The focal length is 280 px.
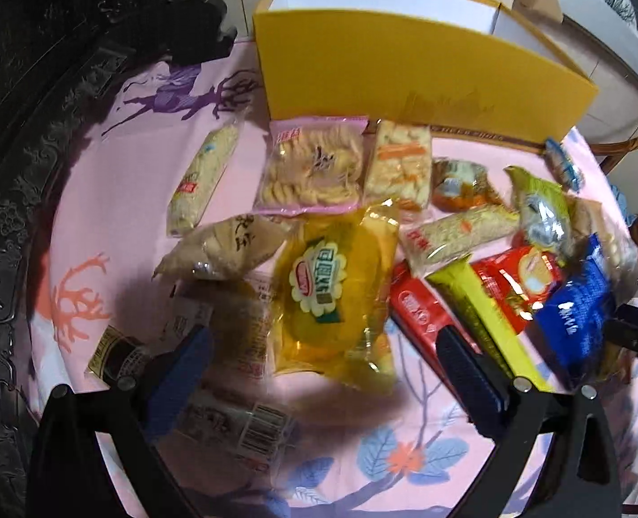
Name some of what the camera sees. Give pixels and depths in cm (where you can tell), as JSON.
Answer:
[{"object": "smooth pink printed cloth", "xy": [112, 214], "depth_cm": 21.0}, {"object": "clear yellow snack packet", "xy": [338, 294]}, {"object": "yellow box", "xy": [395, 70], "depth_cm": 16.4}, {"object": "counter", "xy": [412, 478]}]

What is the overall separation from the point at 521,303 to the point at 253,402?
0.188 m

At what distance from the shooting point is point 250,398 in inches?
6.00

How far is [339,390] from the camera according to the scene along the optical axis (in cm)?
15.8

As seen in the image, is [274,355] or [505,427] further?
[274,355]

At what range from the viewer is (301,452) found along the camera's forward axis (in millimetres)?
143

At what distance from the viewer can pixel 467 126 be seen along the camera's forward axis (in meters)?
0.209

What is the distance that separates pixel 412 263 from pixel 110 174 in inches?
12.33

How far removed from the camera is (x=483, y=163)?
0.220 metres

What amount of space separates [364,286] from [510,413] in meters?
0.094

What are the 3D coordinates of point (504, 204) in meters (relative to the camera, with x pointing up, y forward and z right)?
(0.041, 0.175, 0.144)

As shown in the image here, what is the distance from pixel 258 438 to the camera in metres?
0.125

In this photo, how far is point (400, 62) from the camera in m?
0.157

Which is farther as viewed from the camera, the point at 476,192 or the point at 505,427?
the point at 476,192

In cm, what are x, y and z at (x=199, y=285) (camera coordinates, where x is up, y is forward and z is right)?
(-1.7, 15.9, -7.4)

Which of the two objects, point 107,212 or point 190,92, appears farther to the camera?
point 190,92

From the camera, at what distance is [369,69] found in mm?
166

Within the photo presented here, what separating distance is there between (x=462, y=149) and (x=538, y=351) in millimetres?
196
